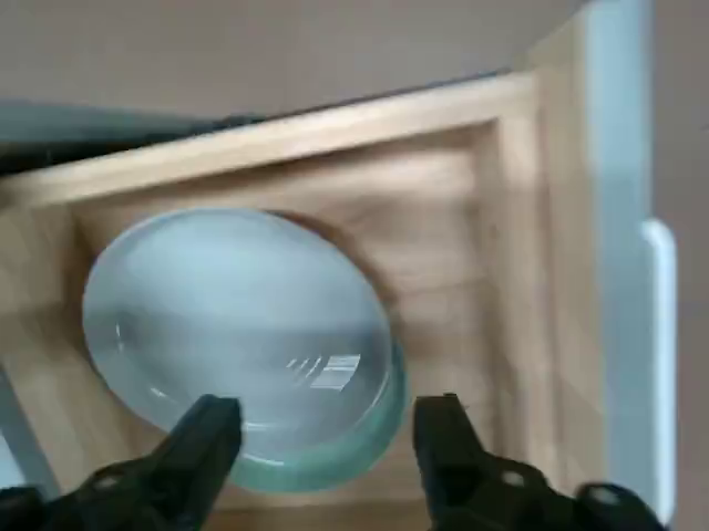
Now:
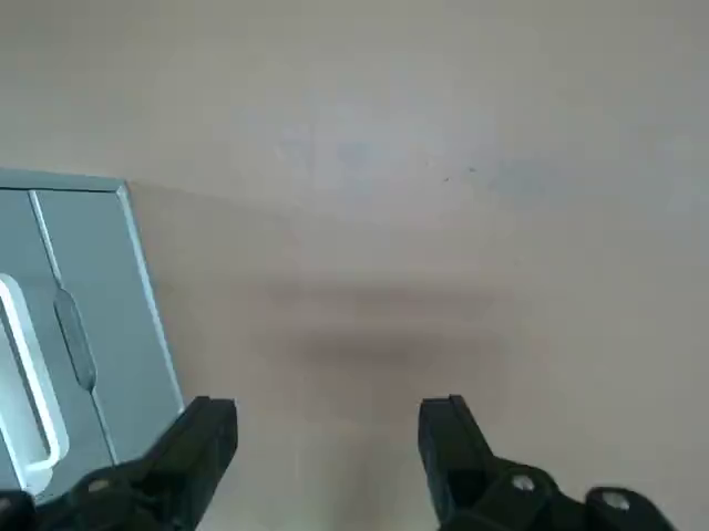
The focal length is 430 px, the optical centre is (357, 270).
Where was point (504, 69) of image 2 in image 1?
out of view
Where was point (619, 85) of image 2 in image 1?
out of view
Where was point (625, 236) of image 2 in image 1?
out of view
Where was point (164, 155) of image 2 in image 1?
[299, 87]
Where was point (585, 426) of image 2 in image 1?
out of view
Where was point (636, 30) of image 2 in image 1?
out of view
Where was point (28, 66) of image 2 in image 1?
out of view
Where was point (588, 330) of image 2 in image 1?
out of view
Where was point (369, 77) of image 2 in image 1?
out of view
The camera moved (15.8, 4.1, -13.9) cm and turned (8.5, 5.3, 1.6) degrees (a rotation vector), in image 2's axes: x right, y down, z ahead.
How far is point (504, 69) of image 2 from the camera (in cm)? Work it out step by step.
Match in image 1: out of view, so can't triangulate
Depth by eye ~ 54.5 cm
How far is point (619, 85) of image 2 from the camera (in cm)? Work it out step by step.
Match in image 1: out of view, so can't triangulate
Depth by eye ~ 54.5 cm
